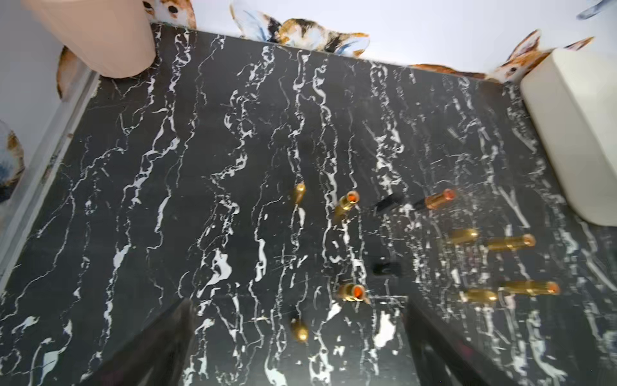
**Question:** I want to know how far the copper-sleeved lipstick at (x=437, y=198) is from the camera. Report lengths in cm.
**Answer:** 31.2 cm

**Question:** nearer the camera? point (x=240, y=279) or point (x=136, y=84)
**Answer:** point (x=240, y=279)

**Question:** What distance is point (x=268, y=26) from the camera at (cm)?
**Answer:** 42.0 cm

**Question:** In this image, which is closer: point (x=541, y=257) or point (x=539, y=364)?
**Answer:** point (x=539, y=364)

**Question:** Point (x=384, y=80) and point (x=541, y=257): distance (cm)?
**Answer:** 41.1 cm

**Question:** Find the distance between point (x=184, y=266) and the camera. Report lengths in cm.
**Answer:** 28.3 cm

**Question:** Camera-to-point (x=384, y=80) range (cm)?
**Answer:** 45.5 cm

